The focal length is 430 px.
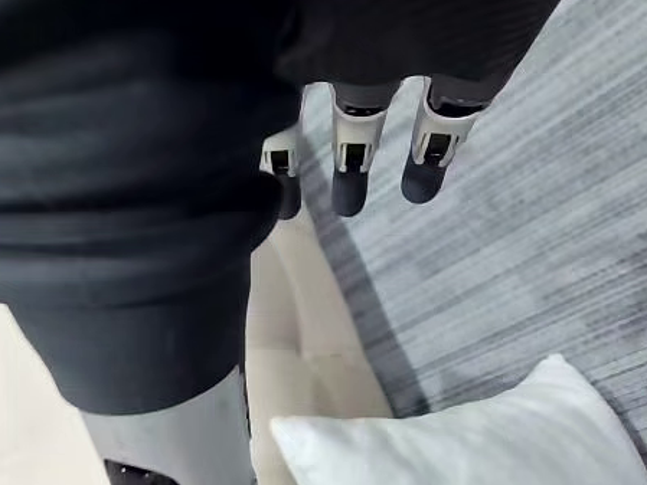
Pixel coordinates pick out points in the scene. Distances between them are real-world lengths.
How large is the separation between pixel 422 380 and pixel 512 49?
23.12 inches

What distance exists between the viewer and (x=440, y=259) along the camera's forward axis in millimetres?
661

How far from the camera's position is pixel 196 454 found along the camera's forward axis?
0.060 m

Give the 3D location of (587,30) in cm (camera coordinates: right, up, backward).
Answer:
(34.9, 27.8, -65.2)

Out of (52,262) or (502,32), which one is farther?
(502,32)

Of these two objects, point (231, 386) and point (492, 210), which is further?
point (492, 210)

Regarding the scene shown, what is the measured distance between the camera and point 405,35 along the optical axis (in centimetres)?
7.0

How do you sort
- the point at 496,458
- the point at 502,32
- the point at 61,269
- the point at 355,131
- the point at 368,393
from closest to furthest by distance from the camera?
the point at 61,269 < the point at 502,32 < the point at 355,131 < the point at 496,458 < the point at 368,393

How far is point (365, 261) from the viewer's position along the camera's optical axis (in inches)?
28.13

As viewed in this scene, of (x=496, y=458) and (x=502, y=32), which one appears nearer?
(x=502, y=32)

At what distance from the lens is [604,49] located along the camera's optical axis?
0.633 meters

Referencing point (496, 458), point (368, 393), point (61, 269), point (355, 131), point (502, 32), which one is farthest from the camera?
point (368, 393)

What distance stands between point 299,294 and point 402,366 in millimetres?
186

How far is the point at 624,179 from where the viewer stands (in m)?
0.576

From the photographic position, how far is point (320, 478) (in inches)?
11.95

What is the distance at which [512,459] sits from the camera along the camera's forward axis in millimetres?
376

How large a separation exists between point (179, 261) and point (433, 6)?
49mm

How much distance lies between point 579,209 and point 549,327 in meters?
0.155

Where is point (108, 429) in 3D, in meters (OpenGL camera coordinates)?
(-0.031, -0.027, -0.057)

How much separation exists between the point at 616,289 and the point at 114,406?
616mm

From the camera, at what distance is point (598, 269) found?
0.559 metres

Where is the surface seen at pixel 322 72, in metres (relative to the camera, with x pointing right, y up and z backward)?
(0.000, 0.026, -0.071)

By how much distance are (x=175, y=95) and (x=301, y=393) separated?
1.489 feet
